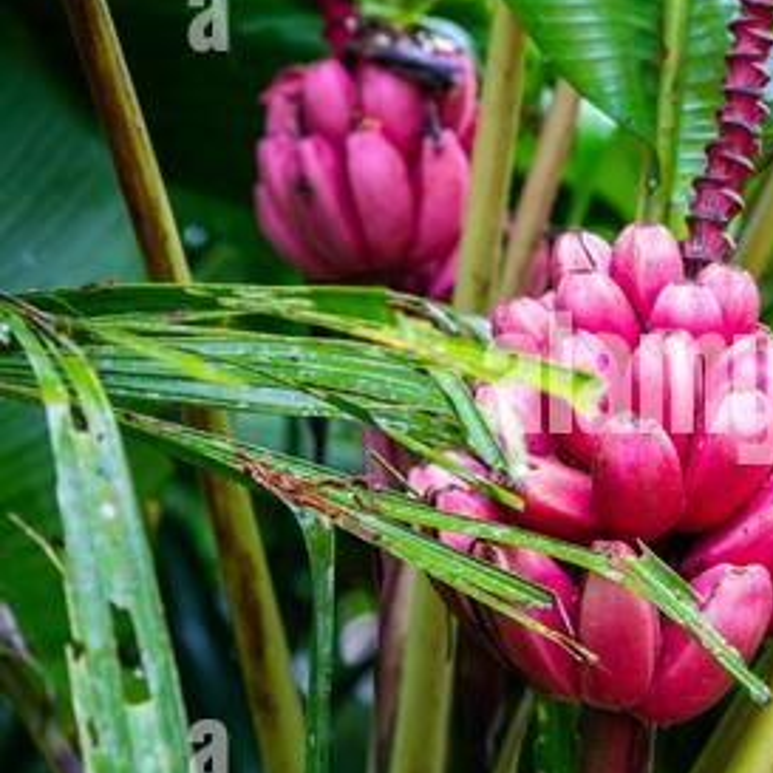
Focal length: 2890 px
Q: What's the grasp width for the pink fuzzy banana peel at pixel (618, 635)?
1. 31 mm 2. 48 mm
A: 1
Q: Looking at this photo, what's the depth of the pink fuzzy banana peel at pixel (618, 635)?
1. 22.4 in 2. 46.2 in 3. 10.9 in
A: 2
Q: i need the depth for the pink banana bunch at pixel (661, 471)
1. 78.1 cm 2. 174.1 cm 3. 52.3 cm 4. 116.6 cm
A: 4
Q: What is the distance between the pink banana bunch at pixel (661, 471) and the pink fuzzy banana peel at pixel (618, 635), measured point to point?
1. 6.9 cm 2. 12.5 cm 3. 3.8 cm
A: 1
